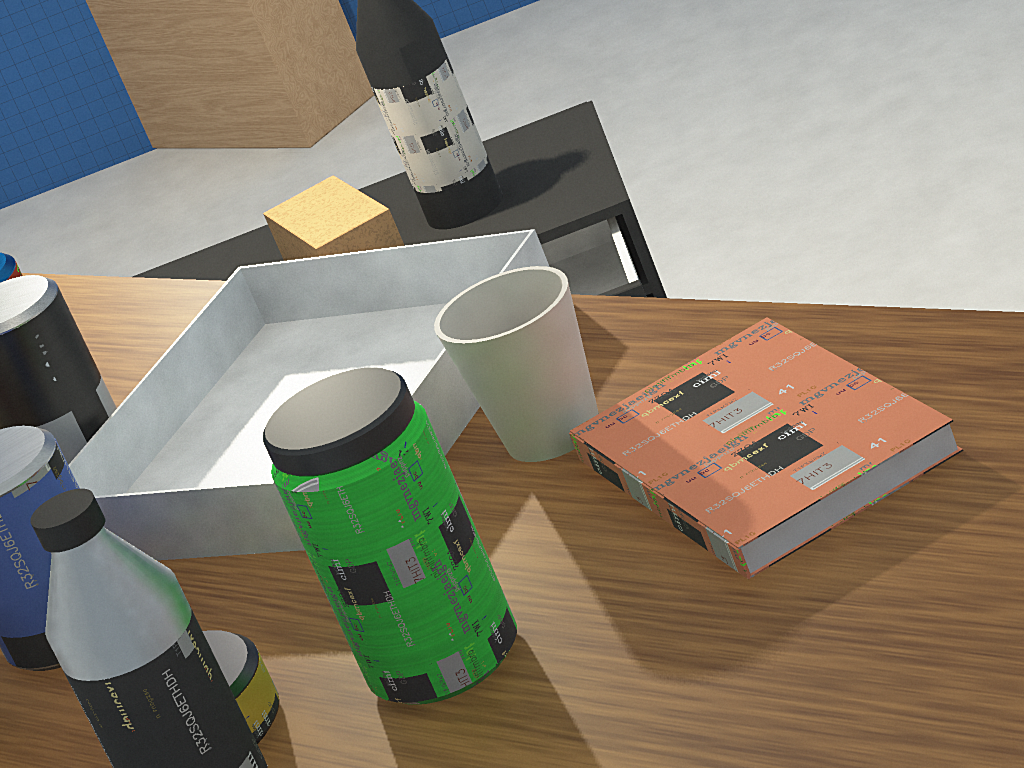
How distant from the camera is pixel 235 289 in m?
1.864

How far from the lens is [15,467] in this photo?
1575 millimetres

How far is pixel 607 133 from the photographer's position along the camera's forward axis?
161.50 inches

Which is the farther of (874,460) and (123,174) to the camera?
(123,174)

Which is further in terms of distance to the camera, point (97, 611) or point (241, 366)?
point (241, 366)

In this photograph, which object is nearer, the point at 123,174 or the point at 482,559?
the point at 482,559

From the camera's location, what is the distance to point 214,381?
1.838 metres

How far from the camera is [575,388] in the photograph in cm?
160.7

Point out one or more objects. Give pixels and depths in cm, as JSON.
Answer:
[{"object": "jar", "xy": [389, 536], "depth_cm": 140.7}, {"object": "book", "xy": [764, 445], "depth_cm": 151.5}]

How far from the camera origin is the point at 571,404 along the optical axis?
160.8 cm

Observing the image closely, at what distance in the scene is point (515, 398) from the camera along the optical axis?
5.238ft

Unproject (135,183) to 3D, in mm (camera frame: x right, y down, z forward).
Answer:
(-553, -295, 4564)

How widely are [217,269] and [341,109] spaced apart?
1485mm

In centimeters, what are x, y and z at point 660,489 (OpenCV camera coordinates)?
(7.2, 5.1, 151.4)

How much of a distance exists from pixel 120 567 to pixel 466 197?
5.085ft

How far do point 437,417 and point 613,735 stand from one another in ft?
1.066

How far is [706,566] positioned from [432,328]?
0.373m

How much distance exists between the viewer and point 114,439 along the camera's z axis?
175.2cm
